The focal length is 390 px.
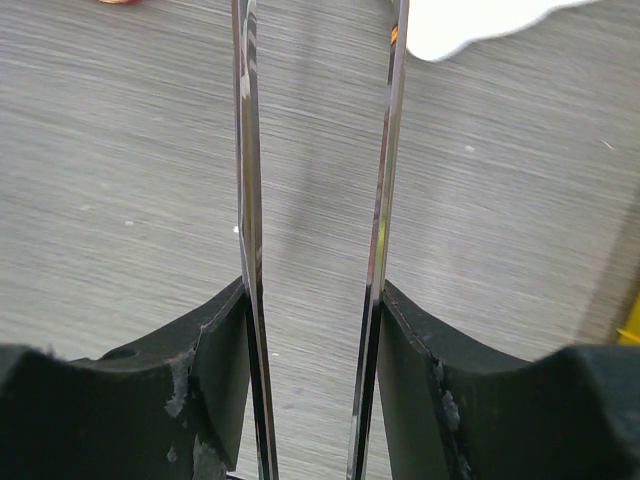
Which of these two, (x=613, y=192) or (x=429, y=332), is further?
(x=613, y=192)

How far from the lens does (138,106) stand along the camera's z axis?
0.28m

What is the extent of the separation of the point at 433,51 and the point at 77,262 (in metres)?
0.29

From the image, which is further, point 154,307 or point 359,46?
point 154,307

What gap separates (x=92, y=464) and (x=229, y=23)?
0.28 metres

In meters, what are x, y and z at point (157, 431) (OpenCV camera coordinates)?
(-0.026, 0.030, 0.060)

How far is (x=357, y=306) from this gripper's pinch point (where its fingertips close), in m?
0.14

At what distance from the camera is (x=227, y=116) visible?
0.27 m

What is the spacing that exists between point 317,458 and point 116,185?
255 millimetres

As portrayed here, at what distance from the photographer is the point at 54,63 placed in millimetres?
273

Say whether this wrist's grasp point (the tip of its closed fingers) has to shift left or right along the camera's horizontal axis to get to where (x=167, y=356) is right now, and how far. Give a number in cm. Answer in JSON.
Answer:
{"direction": "left", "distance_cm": 2.6}

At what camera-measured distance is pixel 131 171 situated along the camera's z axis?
0.919ft

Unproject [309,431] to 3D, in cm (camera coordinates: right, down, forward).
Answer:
(-0.9, 14.7, 29.9)

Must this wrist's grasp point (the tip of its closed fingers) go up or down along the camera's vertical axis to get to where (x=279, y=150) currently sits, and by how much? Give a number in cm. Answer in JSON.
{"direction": "up", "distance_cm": 8.1}

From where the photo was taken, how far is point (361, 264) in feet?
0.93

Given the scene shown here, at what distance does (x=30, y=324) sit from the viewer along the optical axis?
0.969 ft

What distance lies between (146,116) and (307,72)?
11.8 centimetres

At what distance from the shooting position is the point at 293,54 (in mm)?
268

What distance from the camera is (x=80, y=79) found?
274mm

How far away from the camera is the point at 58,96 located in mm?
276

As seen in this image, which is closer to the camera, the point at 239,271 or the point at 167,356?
the point at 167,356

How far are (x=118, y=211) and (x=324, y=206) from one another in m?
0.15

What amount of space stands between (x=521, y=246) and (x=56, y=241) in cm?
34.0

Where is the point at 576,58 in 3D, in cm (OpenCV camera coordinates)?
(17.3, -12.3, 26.3)

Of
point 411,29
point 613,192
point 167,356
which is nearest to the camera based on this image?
point 167,356

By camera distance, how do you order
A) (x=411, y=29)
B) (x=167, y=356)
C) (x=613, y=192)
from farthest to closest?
(x=613, y=192) > (x=411, y=29) > (x=167, y=356)

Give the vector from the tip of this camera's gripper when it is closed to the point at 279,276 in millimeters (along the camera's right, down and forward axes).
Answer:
(-28, 9, 137)
